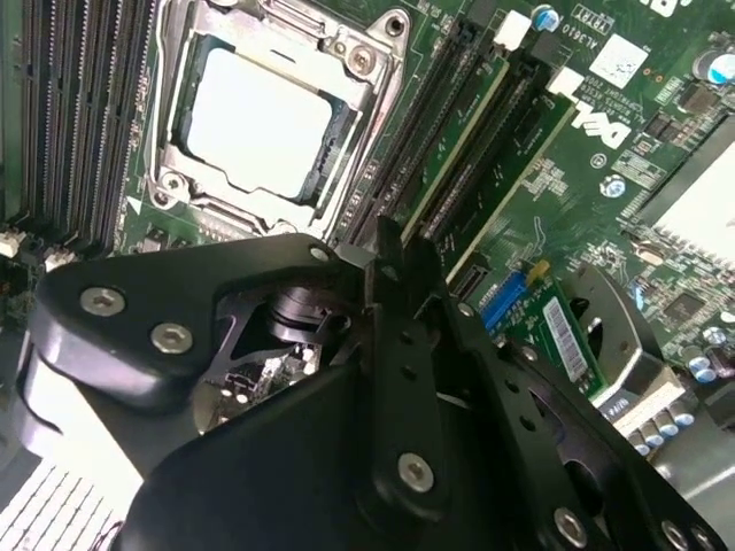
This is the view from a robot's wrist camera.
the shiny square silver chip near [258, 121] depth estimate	6.0 inches.
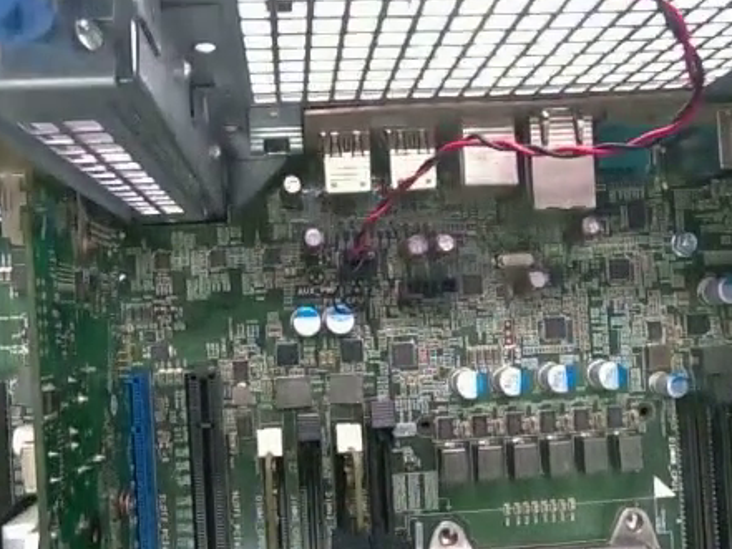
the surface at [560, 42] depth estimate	5.2 inches.
